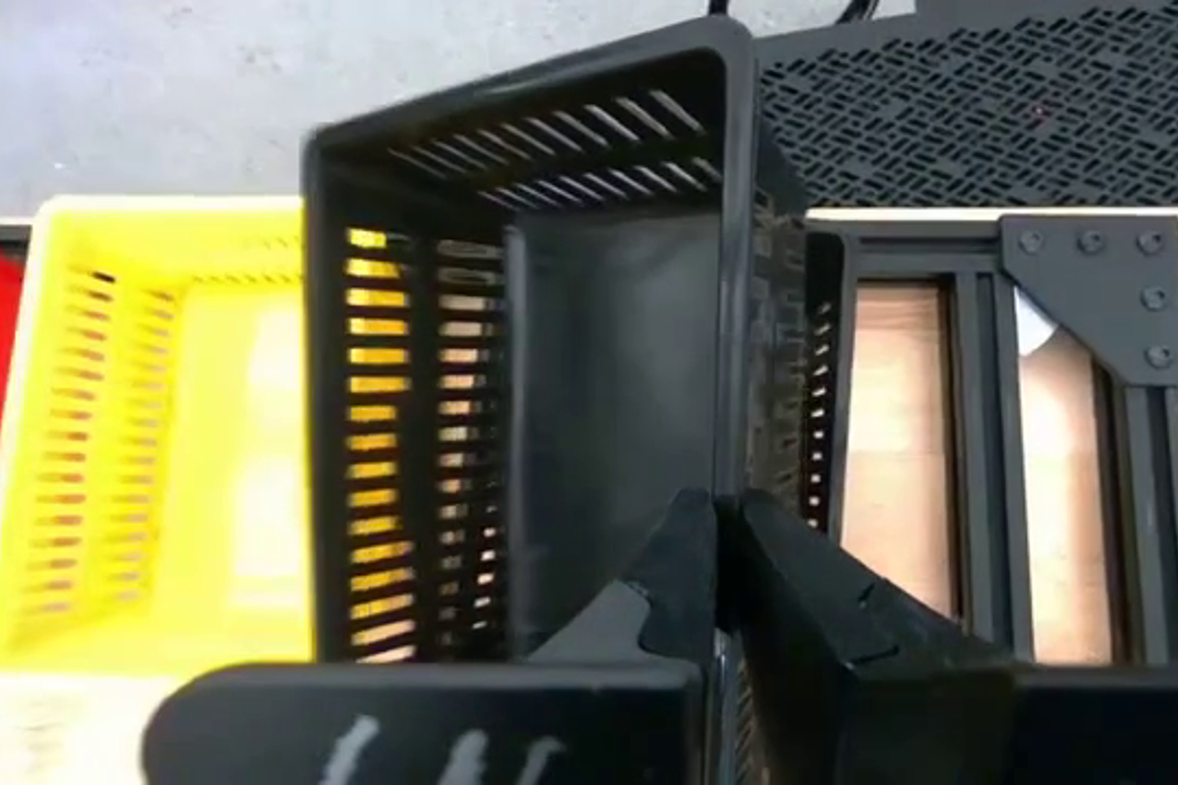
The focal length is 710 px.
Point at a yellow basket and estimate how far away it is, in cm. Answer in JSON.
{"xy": [147, 535], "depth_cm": 26.0}
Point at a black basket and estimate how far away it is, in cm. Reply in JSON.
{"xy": [587, 155], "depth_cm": 15.1}
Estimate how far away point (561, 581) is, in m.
0.186
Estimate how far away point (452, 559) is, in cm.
18.4
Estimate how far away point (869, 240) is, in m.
0.247
